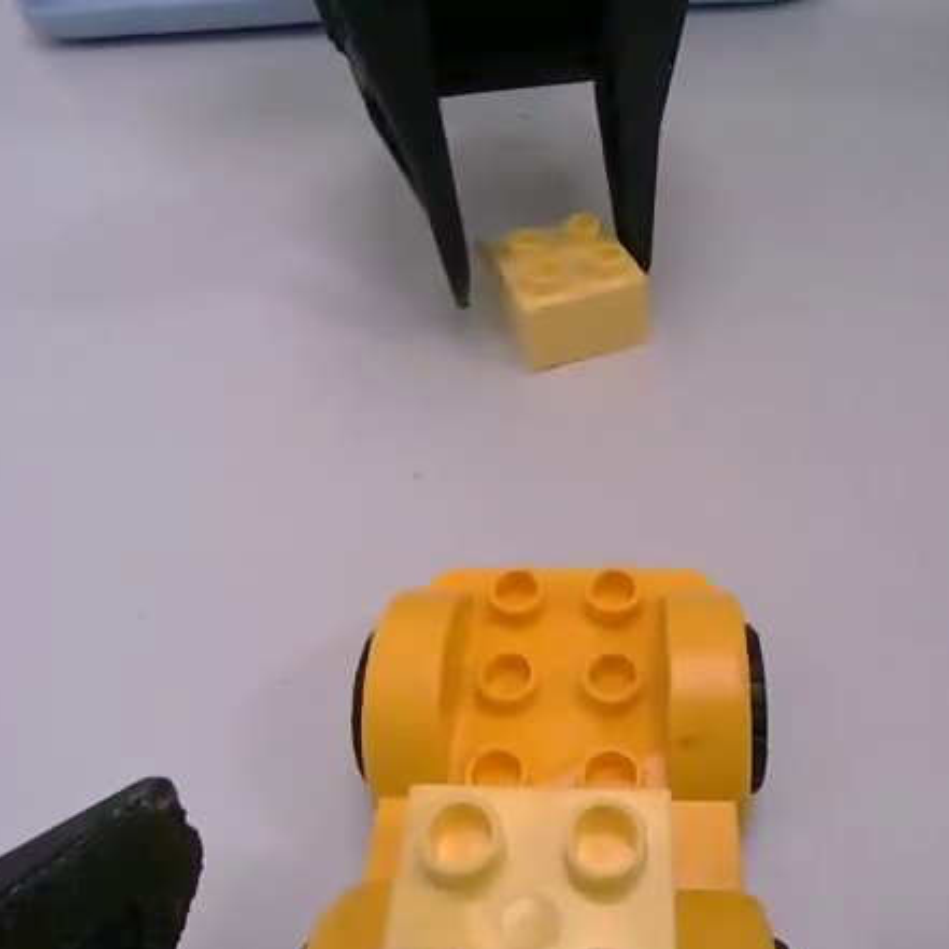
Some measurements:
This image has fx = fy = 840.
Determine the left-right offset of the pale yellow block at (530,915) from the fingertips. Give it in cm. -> left by 0.7 cm
